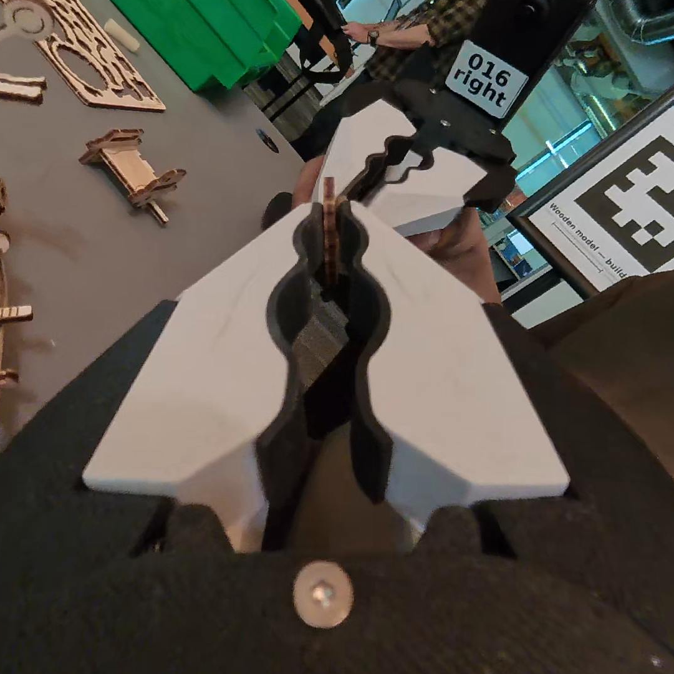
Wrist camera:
(1) So how far away from us is pixel (640, 484) in this picture?
A: 0.07 m B: 0.30 m C: 0.15 m
Solution: A
(2) So how far away from us is pixel (456, 504) in this picture?
A: 0.03 m B: 0.07 m C: 0.14 m
Solution: B
(3) So how far away from us is pixel (488, 24) in this picture?
A: 0.23 m B: 0.45 m C: 0.12 m D: 0.89 m
Solution: A
(4) So how far away from us is pixel (387, 177) in this picture?
A: 0.13 m B: 0.07 m C: 0.24 m D: 0.44 m
Solution: C
(5) So how far away from us is pixel (525, 384) in this picture?
A: 0.08 m B: 0.04 m
Solution: A
(6) So how far away from us is pixel (235, 100) in this picture?
A: 2.81 m B: 0.51 m C: 0.90 m D: 1.59 m
Solution: B
